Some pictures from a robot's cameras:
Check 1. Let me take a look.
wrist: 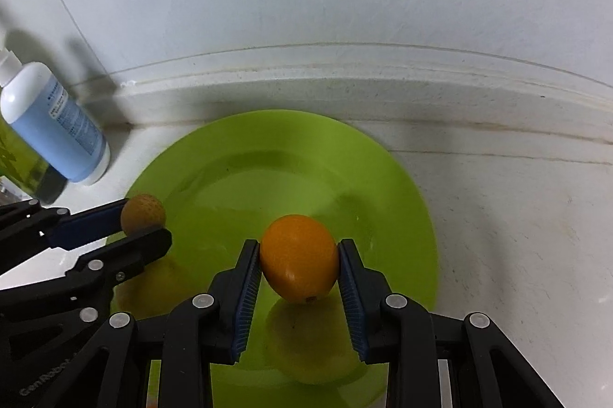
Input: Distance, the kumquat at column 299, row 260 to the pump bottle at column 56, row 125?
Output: Looks like 22.4 centimetres.
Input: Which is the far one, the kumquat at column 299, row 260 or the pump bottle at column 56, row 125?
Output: The pump bottle, it's more distant.
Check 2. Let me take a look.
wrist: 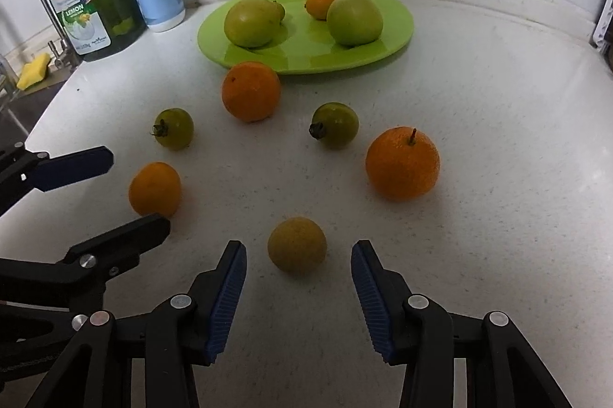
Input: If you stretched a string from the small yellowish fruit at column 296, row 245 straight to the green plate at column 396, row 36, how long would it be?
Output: Roughly 20.2 centimetres.
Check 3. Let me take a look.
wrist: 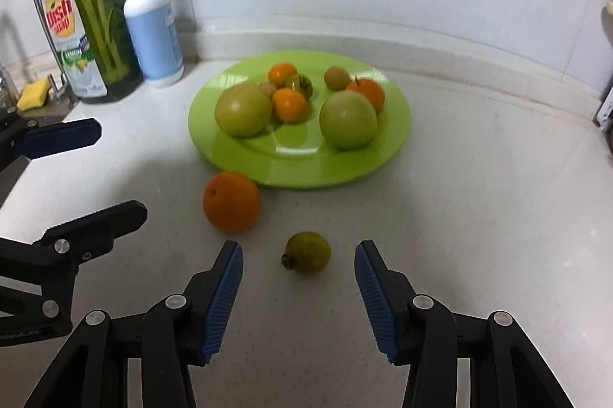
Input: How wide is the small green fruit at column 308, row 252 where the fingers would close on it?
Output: Roughly 2.9 centimetres.
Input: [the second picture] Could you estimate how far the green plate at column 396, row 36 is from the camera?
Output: 22.4 centimetres, roughly.
